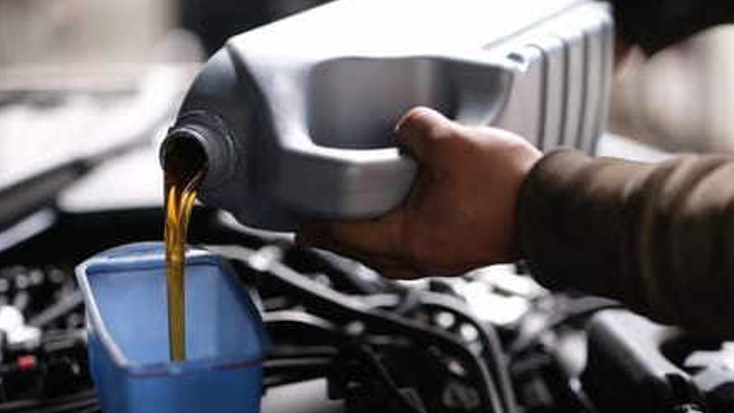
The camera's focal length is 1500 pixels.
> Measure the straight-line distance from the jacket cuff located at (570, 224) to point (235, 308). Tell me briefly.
Just about 9.9 inches.
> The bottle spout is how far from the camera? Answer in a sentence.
I'd say 42.5 inches.
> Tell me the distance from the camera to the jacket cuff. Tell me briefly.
40.2 inches.
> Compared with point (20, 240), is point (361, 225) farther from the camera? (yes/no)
no
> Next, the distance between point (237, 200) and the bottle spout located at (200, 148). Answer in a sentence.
They're about 2.1 inches apart.
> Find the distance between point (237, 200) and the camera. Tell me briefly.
About 43.5 inches.
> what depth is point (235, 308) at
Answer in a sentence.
Its depth is about 43.5 inches.
